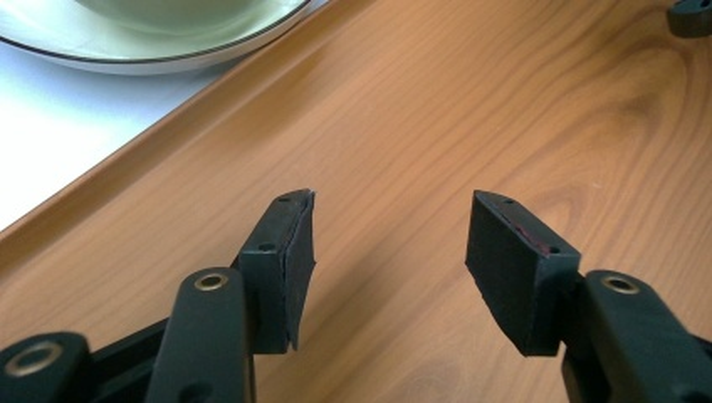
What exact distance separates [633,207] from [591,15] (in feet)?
0.374

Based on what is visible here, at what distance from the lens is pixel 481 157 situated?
166 mm

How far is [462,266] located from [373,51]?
0.111 meters

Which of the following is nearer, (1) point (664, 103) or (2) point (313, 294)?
(2) point (313, 294)

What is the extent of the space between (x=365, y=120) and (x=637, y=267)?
0.441ft

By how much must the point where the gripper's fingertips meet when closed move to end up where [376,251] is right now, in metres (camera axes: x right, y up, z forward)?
(-0.001, -0.012, 0.032)

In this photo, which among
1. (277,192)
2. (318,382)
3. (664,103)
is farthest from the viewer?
(664,103)

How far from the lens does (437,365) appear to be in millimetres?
133

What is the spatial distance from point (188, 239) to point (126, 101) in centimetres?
7.1

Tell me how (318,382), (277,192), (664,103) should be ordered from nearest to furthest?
(318,382), (277,192), (664,103)

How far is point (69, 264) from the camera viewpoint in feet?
0.430

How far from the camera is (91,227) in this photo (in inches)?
5.36

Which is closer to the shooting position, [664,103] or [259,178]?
[259,178]

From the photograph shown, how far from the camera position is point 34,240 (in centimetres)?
13.0

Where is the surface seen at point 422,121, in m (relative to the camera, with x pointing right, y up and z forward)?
(0.031, 0.037, 0.169)

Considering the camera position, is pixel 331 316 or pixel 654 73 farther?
pixel 654 73

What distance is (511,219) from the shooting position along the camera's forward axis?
8.4 cm

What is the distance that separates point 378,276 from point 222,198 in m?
0.069

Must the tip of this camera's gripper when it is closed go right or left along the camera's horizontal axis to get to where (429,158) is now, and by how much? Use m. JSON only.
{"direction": "right", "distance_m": 0.023}

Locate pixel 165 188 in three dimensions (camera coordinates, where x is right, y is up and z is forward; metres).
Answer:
(-0.076, 0.005, 0.144)

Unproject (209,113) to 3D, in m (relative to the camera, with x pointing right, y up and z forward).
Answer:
(-0.062, 0.037, 0.154)

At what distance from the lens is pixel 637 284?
6.6cm

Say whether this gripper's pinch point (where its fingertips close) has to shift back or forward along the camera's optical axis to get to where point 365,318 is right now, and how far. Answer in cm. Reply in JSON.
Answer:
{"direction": "forward", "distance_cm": 2.3}

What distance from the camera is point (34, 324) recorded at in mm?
124

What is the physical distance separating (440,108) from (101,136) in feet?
0.488

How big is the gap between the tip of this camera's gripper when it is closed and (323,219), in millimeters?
41

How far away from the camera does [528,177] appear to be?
0.540 feet
